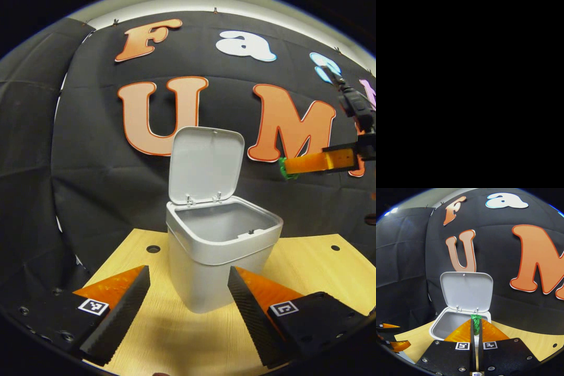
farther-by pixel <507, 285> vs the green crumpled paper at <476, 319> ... 14 inches
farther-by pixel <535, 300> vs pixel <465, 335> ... 12 inches
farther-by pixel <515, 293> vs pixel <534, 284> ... 4 inches
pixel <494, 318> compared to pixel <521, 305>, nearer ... Pixel <521, 305>
